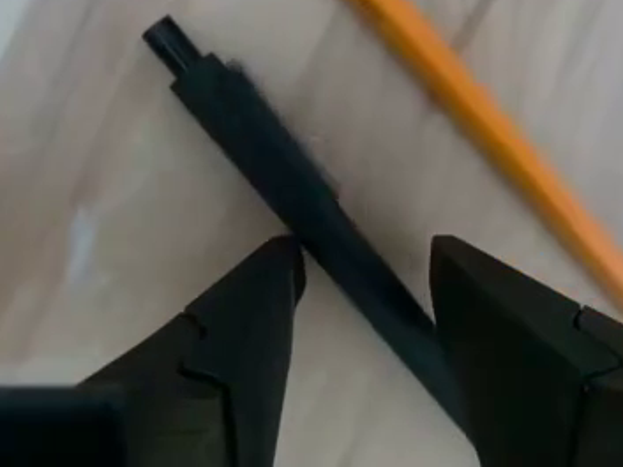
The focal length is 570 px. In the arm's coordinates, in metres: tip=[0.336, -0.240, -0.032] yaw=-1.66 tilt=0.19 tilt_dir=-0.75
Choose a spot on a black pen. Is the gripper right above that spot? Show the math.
Black pen: at (297, 187)
Spot straight below the gripper: (353, 256)
Error right in the image: about -0.011 m
Error up in the image: about 0.015 m
Image right, in the arm's axes = (cos(yaw), sin(yaw)) = (cos(-1.66), sin(-1.66)) = (-0.089, -0.996)
Image up, in the arm's axes = (-sin(yaw), cos(yaw)) = (0.996, -0.089)
Move = error right * image right + error up * image up = -0.011 * (-0.089, -0.996) + 0.015 * (0.996, -0.089) = (0.016, 0.010) m
Goal = tip + move = (0.336, -0.240) + (0.016, 0.010) = (0.352, -0.230) m
Length of the move = sqrt(0.016^2 + 0.010^2) = 0.019 m
Lined up (within 0.02 m)? 0.019 < 0.02, so yes
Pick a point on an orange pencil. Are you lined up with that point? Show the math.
Orange pencil: at (438, 81)
Spot straight below the gripper: (353, 256)
Error right in the image: about 0.015 m
Error up in the image: about 0.032 m
Image right, in the arm's axes = (cos(yaw), sin(yaw)) = (cos(-1.66), sin(-1.66)) = (-0.089, -0.996)
Image up, in the arm's axes = (-sin(yaw), cos(yaw)) = (0.996, -0.089)
Move = error right * image right + error up * image up = 0.015 * (-0.089, -0.996) + 0.032 * (0.996, -0.089) = (0.031, -0.018) m
Goal = tip + move = (0.336, -0.240) + (0.031, -0.018) = (0.367, -0.258) m
Length of the move = sqrt(0.031^2 + (-0.018)^2) = 0.036 m
Lined up (within 0.02 m)? 0.036 >= 0.02, so no
